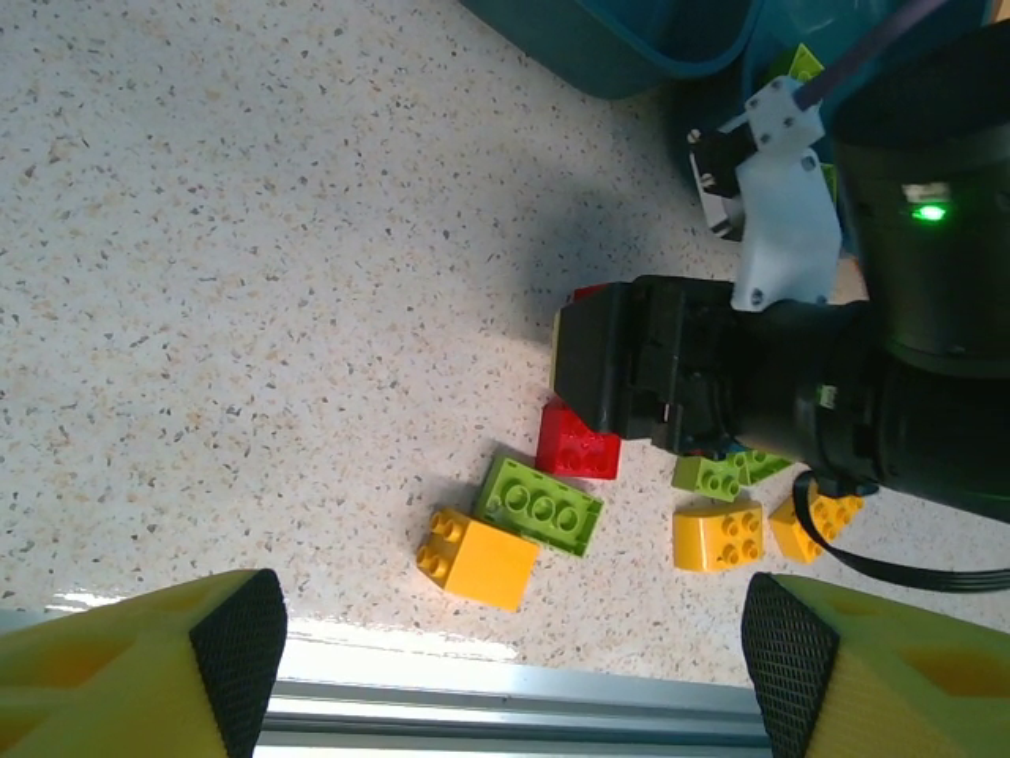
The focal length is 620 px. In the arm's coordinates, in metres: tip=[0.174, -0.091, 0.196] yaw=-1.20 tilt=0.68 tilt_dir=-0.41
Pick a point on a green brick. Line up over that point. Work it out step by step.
Green brick: pixel (521, 501)
Spot straight below the gripper: (296, 455)
Gap right in the picture: about 0.102 m
Gap up in the picture: about -0.027 m
Picture right, in the arm's axes = (cos(yaw), sin(yaw)) = (cos(-1.20), sin(-1.20)) = (0.362, -0.932)
Picture up, in the arm's axes = (-sin(yaw), cos(yaw)) = (0.932, 0.362)
Move = gap right * picture right + gap up * picture up = 0.102 * (0.362, -0.932) + (-0.027) * (0.932, 0.362) = (0.012, -0.105) m
New position = tip + move = (0.174, -0.091) + (0.012, -0.105) = (0.186, -0.196) m
Distance to move = sqrt(0.012^2 + (-0.105)^2) = 0.106 m
Lined up before the move (within 0.02 m)? 0.106 >= 0.02, so no
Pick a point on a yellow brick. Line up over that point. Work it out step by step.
Yellow brick: pixel (478, 561)
Spot straight below the gripper: (296, 455)
Gap right in the picture: about 0.070 m
Gap up in the picture: about -0.046 m
Picture right, in the arm's axes = (cos(yaw), sin(yaw)) = (cos(-1.20), sin(-1.20)) = (0.362, -0.932)
Picture up, in the arm's axes = (-sin(yaw), cos(yaw)) = (0.932, 0.362)
Move = gap right * picture right + gap up * picture up = 0.070 * (0.362, -0.932) + (-0.046) * (0.932, 0.362) = (-0.018, -0.082) m
New position = tip + move = (0.174, -0.091) + (-0.018, -0.082) = (0.156, -0.173) m
Distance to move = sqrt((-0.018)^2 + (-0.082)^2) = 0.084 m
Lined up before the move (within 0.02 m)? 0.084 >= 0.02, so no
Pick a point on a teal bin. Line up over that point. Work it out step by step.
Teal bin: pixel (616, 48)
Spot straight below the gripper: (296, 455)
Gap right in the picture: about 0.123 m
Gap up in the picture: about 0.174 m
Picture right, in the arm's axes = (cos(yaw), sin(yaw)) = (cos(-1.20), sin(-1.20)) = (0.362, -0.932)
Picture up, in the arm's axes = (-sin(yaw), cos(yaw)) = (0.932, 0.362)
Move = gap right * picture right + gap up * picture up = 0.123 * (0.362, -0.932) + 0.174 * (0.932, 0.362) = (0.207, -0.052) m
New position = tip + move = (0.174, -0.091) + (0.207, -0.052) = (0.381, -0.143) m
Distance to move = sqrt(0.207^2 + (-0.052)^2) = 0.213 m
Lined up before the move (within 0.02 m)? 0.213 >= 0.02, so no
